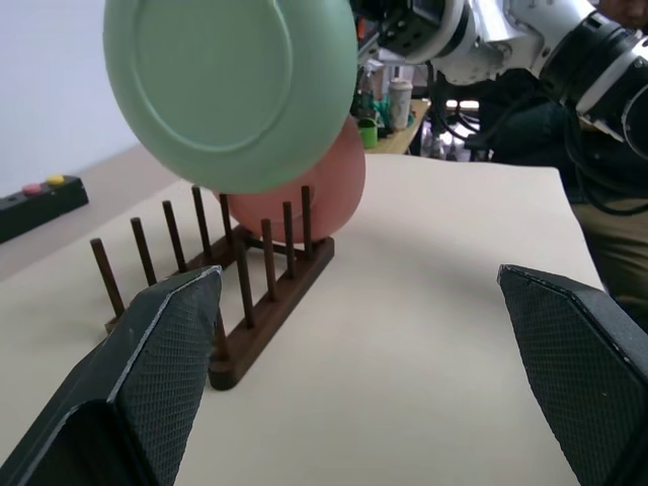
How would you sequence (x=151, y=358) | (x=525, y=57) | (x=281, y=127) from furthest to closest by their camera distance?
(x=525, y=57), (x=281, y=127), (x=151, y=358)

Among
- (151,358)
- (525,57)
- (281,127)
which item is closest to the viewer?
(151,358)

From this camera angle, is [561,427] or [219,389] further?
[219,389]

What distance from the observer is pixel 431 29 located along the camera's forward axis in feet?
0.915

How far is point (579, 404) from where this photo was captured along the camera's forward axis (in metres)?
0.070

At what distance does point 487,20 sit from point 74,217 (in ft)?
1.642

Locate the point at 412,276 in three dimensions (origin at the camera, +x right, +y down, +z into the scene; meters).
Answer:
(0.085, 0.029, 0.380)

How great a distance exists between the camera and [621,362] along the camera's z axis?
0.061m

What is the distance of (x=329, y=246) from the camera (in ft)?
1.316

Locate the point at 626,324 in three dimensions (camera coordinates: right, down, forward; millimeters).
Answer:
(52, 13, 68)

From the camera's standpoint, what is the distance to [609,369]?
0.208 ft

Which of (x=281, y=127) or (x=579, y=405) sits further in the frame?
(x=281, y=127)

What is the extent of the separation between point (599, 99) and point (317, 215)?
24.1 cm

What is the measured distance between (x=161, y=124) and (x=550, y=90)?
0.970ft

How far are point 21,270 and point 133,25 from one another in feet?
1.015

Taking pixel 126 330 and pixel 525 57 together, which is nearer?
pixel 126 330

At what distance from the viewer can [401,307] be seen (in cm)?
34.2

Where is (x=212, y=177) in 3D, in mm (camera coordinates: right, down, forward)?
(-71, -44, 257)

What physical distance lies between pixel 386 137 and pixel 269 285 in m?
0.775

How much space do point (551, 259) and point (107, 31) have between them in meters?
0.414

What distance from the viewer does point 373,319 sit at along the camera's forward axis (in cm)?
32.9

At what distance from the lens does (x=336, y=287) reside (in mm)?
368

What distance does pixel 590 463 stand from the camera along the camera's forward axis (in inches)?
2.67
